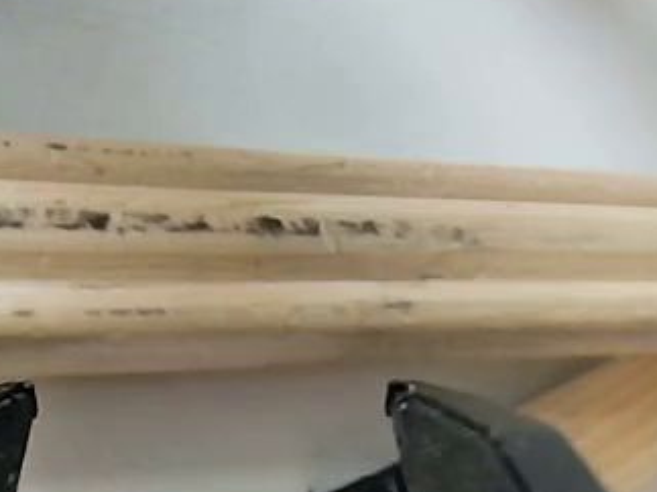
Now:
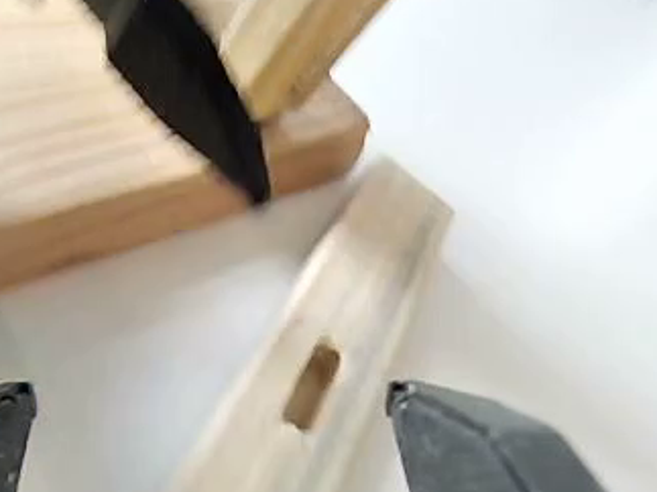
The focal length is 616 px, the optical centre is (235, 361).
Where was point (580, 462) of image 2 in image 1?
on the gripper
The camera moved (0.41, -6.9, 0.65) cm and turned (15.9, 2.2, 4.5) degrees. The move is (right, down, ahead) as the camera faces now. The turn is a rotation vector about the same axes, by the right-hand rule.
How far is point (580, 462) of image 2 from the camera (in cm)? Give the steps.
Same point in image 1: it moves with the camera, so can't triangulate
Estimated depth ≈ 6.7 cm
